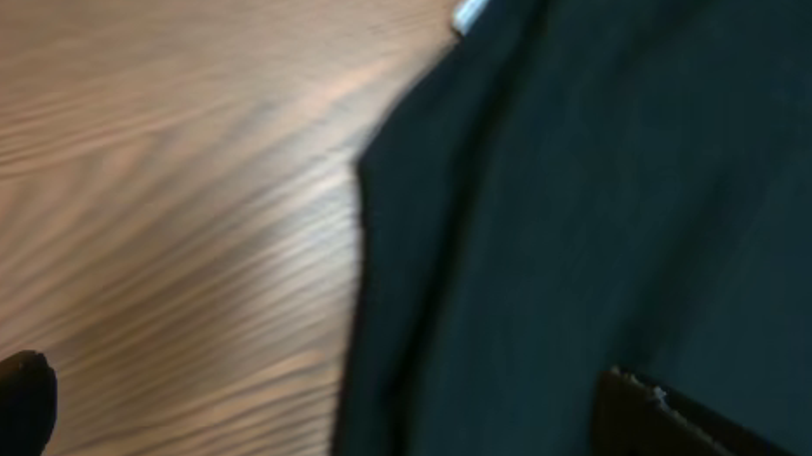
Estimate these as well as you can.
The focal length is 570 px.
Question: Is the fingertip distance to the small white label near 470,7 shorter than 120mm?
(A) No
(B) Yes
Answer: (A)

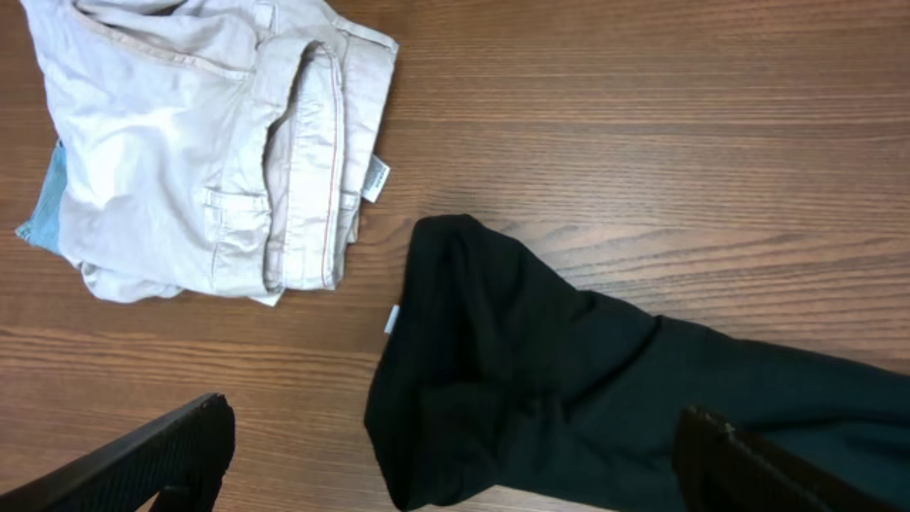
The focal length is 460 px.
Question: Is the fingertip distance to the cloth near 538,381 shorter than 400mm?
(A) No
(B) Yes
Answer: (B)

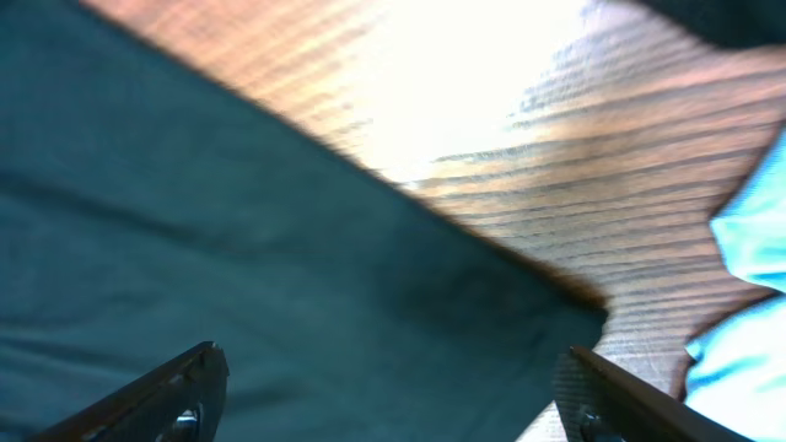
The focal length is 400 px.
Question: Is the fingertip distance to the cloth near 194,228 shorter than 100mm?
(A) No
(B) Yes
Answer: (A)

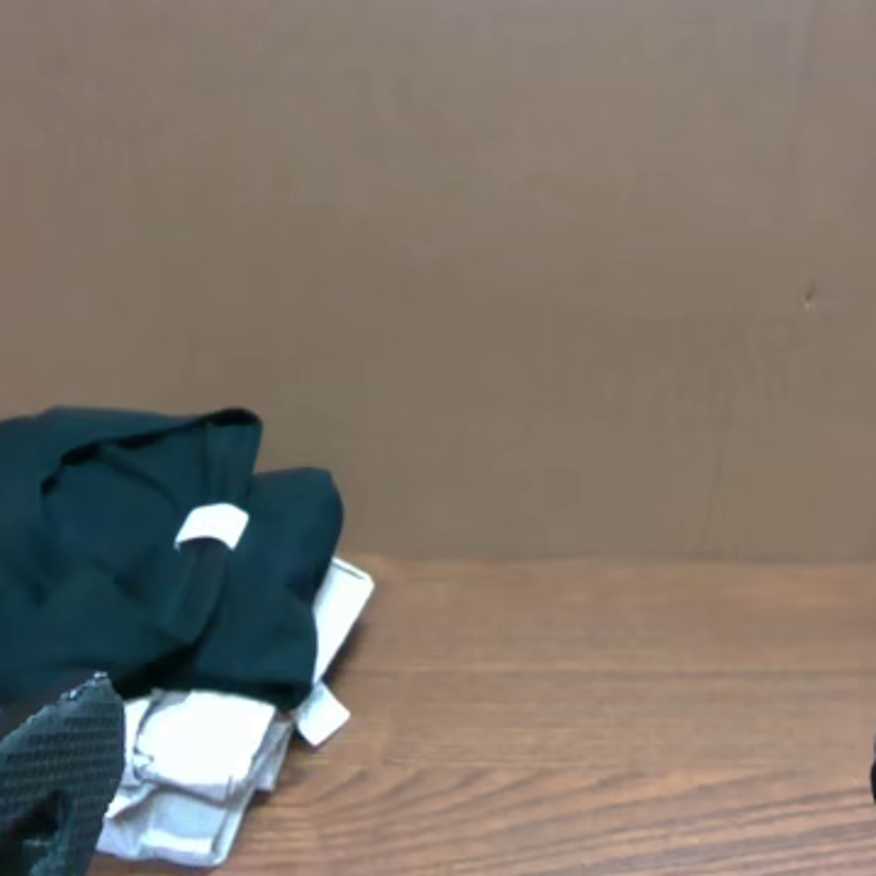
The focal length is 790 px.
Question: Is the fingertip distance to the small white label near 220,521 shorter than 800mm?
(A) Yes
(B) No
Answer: (A)

